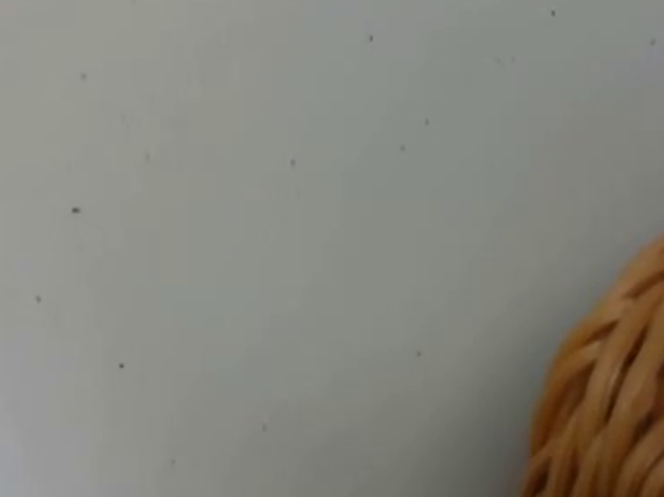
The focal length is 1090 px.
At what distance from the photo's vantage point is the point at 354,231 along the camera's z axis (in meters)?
0.200

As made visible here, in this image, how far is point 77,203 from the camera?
16.8cm

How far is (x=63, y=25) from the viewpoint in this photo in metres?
0.165

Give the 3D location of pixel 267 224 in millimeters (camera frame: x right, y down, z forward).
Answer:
(-11, -4, 190)

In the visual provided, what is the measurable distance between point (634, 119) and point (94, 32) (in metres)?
0.129

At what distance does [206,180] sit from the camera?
7.14 inches

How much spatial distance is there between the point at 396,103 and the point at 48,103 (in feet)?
0.217

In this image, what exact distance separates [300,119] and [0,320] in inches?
2.42

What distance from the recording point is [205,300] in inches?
7.24

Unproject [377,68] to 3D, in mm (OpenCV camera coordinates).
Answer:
(8, -32, 200)

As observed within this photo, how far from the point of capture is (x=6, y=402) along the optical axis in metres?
0.165

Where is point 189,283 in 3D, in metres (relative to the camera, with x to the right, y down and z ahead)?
(-0.024, 0.006, 0.182)

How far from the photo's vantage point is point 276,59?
187 millimetres

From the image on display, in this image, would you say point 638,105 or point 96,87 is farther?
point 638,105

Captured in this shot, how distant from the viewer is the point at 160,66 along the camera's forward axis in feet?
0.572

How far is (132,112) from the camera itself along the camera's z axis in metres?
0.172

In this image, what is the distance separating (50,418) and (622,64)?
0.474 feet

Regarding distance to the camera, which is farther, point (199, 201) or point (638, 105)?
point (638, 105)

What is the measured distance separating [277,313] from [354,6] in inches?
2.19

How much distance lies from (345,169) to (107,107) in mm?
46
